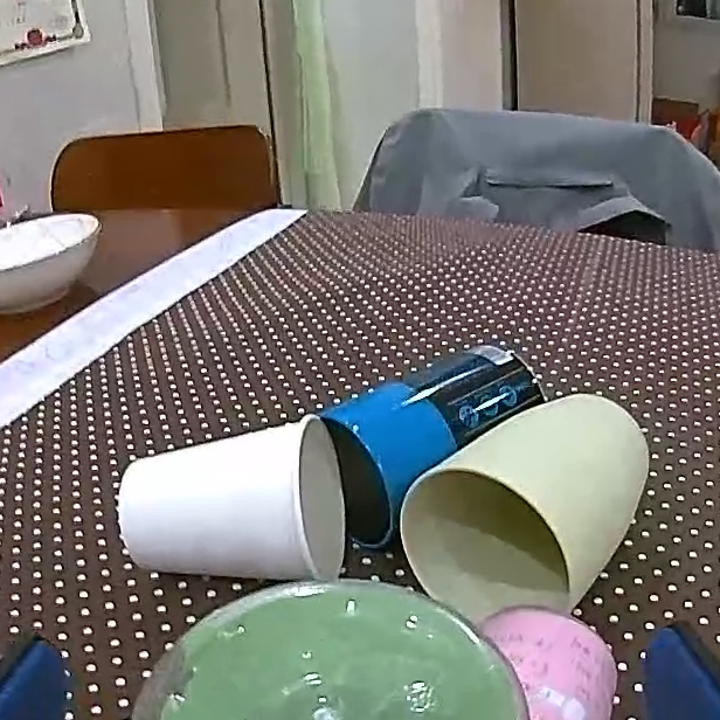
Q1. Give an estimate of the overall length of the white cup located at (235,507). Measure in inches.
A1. 4.0

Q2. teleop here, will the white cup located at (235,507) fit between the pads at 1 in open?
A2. nope

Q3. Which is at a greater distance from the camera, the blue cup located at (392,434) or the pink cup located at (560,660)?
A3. blue cup

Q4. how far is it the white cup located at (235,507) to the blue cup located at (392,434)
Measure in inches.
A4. 2.9

